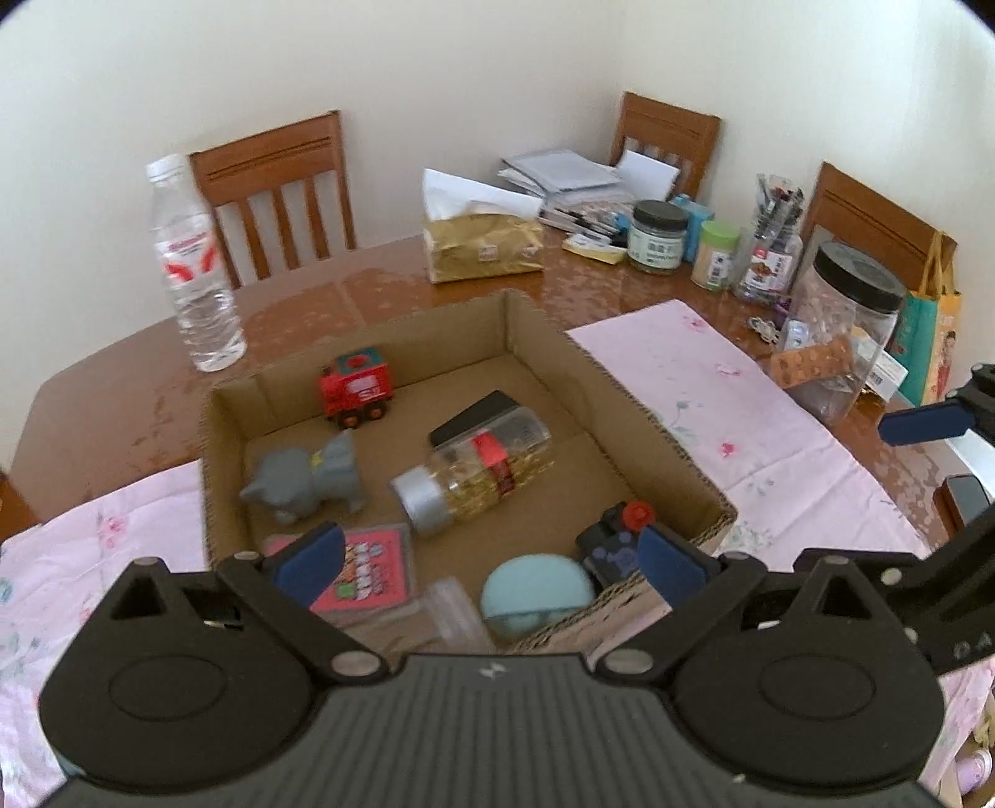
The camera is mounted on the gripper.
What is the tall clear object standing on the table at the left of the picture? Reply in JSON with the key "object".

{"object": "plastic water bottle"}

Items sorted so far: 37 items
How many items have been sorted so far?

So far, 37 items have been sorted.

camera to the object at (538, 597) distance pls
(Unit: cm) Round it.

22

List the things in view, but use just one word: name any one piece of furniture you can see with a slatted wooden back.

Chair

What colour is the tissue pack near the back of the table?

Gold and white

